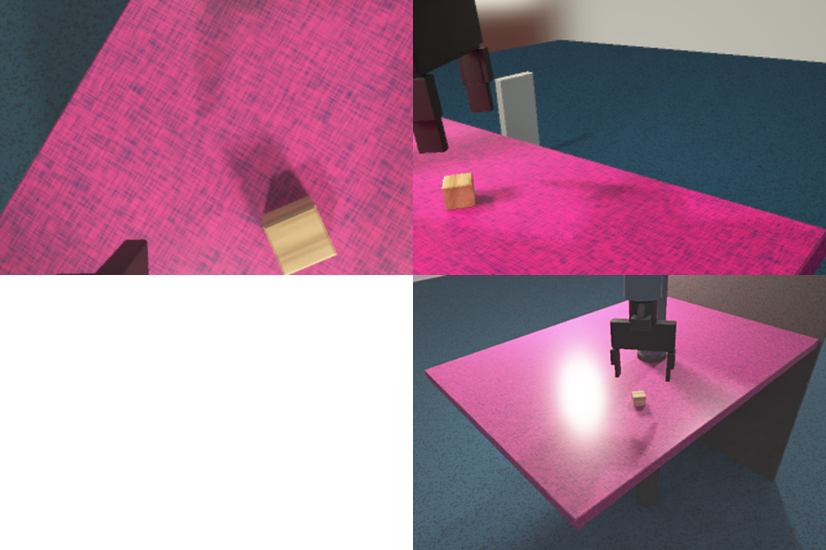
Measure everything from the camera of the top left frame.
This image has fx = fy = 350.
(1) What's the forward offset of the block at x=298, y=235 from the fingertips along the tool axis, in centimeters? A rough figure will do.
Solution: 5
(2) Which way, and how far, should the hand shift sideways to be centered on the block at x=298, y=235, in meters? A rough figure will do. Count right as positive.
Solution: 0.01
